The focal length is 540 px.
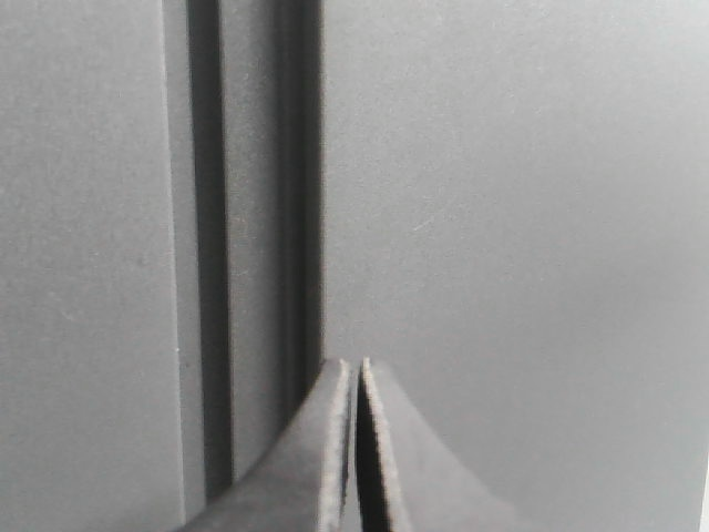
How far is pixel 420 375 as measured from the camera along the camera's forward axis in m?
0.218

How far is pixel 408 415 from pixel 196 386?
102 mm

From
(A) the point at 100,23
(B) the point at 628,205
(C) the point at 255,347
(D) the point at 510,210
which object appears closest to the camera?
(A) the point at 100,23

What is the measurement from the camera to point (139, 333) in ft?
0.501

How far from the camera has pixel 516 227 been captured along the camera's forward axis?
0.238 meters

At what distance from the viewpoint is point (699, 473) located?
1.338 ft

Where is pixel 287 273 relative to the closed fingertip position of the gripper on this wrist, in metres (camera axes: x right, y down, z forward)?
(-0.022, -0.023, 0.068)

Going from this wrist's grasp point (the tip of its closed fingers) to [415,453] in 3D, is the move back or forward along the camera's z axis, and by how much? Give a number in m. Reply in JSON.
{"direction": "back", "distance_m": 0.039}

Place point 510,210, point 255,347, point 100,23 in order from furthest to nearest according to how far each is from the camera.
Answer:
point 510,210 > point 255,347 > point 100,23

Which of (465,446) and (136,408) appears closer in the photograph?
(136,408)

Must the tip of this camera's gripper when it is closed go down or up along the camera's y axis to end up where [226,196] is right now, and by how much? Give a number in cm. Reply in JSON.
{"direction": "up", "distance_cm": 4.7}

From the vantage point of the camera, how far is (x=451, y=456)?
0.258 feet

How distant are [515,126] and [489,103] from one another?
0.019 meters

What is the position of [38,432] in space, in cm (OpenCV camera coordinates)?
(-8.1, 4.8, 14.0)

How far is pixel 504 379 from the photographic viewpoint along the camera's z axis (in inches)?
9.88

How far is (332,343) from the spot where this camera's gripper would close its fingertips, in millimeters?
73

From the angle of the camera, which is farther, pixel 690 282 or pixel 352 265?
pixel 690 282

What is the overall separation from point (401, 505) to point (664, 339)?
0.331 metres

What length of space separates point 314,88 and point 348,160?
2.5 cm

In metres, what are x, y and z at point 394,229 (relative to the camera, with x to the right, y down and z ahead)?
(0.014, -0.005, 0.197)

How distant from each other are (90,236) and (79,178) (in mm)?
15

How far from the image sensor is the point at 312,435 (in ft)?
0.267

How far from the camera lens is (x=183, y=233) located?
160 millimetres

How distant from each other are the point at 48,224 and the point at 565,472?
278mm

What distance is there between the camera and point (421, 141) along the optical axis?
19.7 cm

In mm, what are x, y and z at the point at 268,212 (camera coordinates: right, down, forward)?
(-28, -10, 176)
